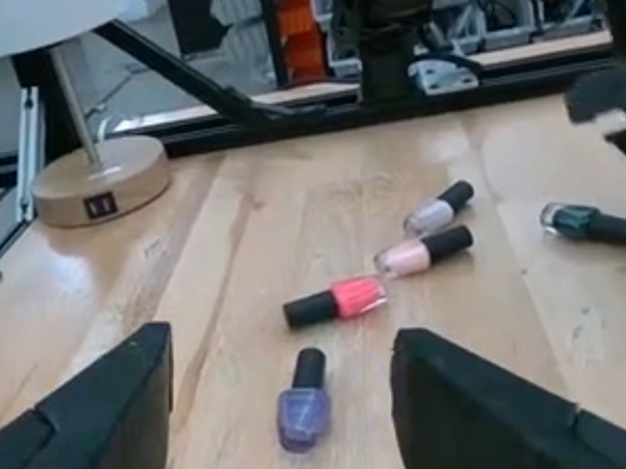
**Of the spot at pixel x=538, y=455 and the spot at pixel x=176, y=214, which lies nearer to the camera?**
That's the spot at pixel x=538, y=455.

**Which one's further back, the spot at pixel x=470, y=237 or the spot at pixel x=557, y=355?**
Looks like the spot at pixel x=470, y=237.

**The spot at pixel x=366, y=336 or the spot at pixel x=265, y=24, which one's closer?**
I'd say the spot at pixel x=366, y=336.

